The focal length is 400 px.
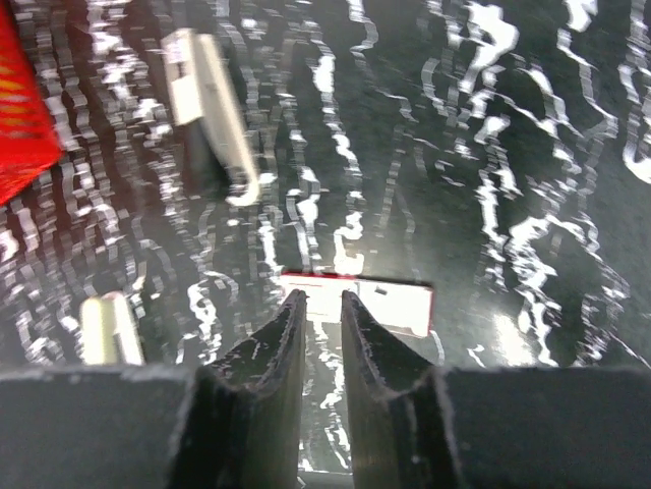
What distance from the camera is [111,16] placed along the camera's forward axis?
15.40 inches

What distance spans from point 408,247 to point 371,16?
6.99 inches

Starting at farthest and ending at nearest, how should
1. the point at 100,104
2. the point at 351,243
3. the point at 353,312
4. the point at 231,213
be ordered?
the point at 100,104 > the point at 231,213 > the point at 351,243 > the point at 353,312

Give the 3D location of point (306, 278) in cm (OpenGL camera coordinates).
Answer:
(-2.0, -2.6, -34.8)

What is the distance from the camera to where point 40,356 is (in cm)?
53.9

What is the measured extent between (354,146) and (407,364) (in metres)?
0.264

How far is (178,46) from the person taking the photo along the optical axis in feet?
1.067

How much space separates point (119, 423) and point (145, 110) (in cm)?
42.9

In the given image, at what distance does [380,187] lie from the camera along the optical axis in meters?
0.319

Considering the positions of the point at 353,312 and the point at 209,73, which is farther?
the point at 209,73

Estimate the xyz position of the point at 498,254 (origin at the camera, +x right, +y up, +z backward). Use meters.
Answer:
(0.126, -0.004, -0.295)

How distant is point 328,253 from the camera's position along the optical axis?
34.7cm

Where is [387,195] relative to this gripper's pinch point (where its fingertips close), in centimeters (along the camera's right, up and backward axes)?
(4.8, 6.2, -16.9)

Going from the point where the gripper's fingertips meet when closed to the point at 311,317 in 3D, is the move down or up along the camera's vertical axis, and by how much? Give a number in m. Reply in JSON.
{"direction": "down", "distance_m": 0.041}

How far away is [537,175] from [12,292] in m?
0.643

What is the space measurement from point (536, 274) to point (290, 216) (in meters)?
0.202

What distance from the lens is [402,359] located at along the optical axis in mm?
83

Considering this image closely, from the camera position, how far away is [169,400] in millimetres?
33

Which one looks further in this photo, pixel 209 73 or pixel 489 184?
pixel 209 73

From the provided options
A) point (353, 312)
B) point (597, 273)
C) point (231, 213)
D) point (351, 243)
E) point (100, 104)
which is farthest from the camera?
point (100, 104)

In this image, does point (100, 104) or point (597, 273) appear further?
point (100, 104)

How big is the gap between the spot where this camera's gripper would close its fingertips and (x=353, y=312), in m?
0.034

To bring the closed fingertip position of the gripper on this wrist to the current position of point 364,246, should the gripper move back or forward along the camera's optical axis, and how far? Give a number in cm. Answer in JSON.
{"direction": "forward", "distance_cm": 18.4}

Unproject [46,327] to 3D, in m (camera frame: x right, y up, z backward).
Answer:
(-0.375, -0.104, -0.521)

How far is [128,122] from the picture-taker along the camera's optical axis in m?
0.407

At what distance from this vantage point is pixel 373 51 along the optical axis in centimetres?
30.2

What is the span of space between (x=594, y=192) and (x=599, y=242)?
3.5 cm
